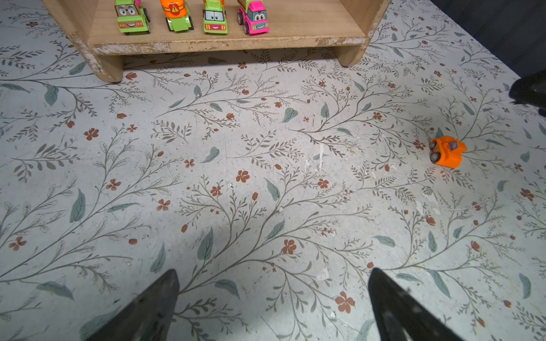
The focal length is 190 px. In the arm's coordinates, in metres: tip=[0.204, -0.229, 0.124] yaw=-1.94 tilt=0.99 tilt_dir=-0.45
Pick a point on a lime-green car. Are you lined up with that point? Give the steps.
Lime-green car: pixel (215, 20)
Going straight down, the gripper lands at: (258, 284)
Gap right in the picture ≈ -0.066 m
Gap up in the picture ≈ 0.268 m
Picture right, in the arm's axes = (cos(yaw), sin(yaw)) = (cos(-1.94), sin(-1.94)) = (-0.361, -0.933)
Picture up, in the arm's axes = (-sin(yaw), cos(yaw)) = (0.933, -0.361)
Move = gap right × picture right + gap up × picture up = -0.066 × (-0.361, -0.933) + 0.268 × (0.933, -0.361) = (0.274, -0.035) m
Goal = tip + move = (0.204, -0.229) + (0.274, -0.035) = (0.478, -0.264) m
Length of the move = √(0.274² + (-0.035)²) = 0.276 m
Lined up (within 0.02 m)? 0.276 ≥ 0.02, so no
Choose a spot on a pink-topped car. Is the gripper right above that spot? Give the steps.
Pink-topped car: pixel (251, 16)
Going straight down, the gripper lands at: (258, 284)
Gap right in the picture ≈ -0.022 m
Gap up in the picture ≈ 0.279 m
Picture right, in the arm's axes = (cos(yaw), sin(yaw)) = (cos(-1.94), sin(-1.94)) = (-0.361, -0.933)
Picture up, in the arm's axes = (-sin(yaw), cos(yaw)) = (0.933, -0.361)
Move = gap right × picture right + gap up × picture up = -0.022 × (-0.361, -0.933) + 0.279 × (0.933, -0.361) = (0.268, -0.080) m
Goal = tip + move = (0.204, -0.229) + (0.268, -0.080) = (0.472, -0.309) m
Length of the move = √(0.268² + (-0.080)²) = 0.280 m
Lined up (within 0.02 m)? 0.280 ≥ 0.02, so no
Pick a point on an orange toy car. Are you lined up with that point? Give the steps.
Orange toy car: pixel (446, 147)
Going straight down, the gripper lands at: (258, 284)
Gap right in the picture ≈ 0.267 m
Gap up in the picture ≈ 0.160 m
Picture right, in the arm's axes = (cos(yaw), sin(yaw)) = (cos(-1.94), sin(-1.94)) = (-0.361, -0.933)
Picture up, in the arm's axes = (-sin(yaw), cos(yaw)) = (0.933, -0.361)
Move = gap right × picture right + gap up × picture up = 0.267 × (-0.361, -0.933) + 0.160 × (0.933, -0.361) = (0.053, -0.307) m
Goal = tip + move = (0.204, -0.229) + (0.053, -0.307) = (0.257, -0.536) m
Length of the move = √(0.053² + (-0.307)²) = 0.312 m
Lined up (within 0.02 m)? 0.312 ≥ 0.02, so no
